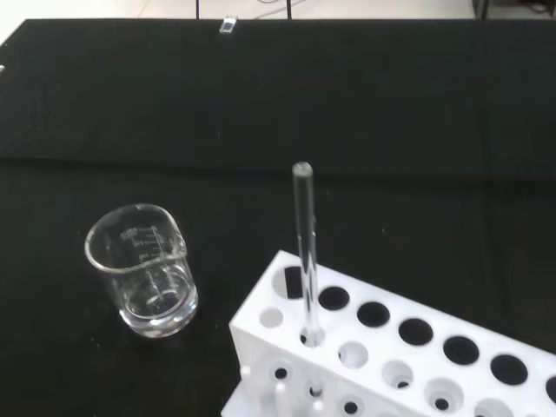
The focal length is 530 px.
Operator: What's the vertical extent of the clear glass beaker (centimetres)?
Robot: 9.8
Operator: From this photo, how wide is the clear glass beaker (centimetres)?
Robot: 6.8
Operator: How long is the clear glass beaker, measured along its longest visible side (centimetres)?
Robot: 11.4
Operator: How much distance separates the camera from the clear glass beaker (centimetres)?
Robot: 45.3
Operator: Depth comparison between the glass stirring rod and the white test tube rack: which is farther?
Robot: white test tube rack
